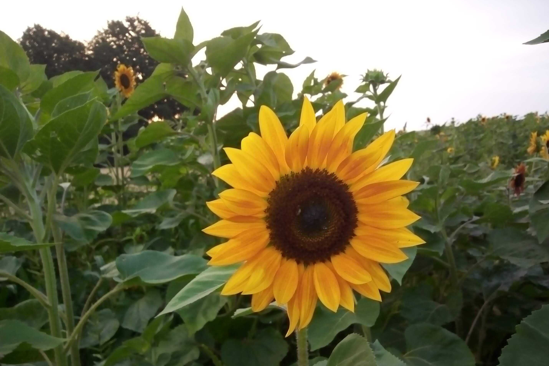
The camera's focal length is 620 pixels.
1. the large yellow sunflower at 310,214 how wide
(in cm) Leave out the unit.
17.5
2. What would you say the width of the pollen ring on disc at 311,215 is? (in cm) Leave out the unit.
7.2
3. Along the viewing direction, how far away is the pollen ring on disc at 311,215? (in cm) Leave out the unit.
49.8
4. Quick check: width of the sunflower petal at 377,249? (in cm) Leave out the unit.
1.7
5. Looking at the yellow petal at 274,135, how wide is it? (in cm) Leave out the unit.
1.7
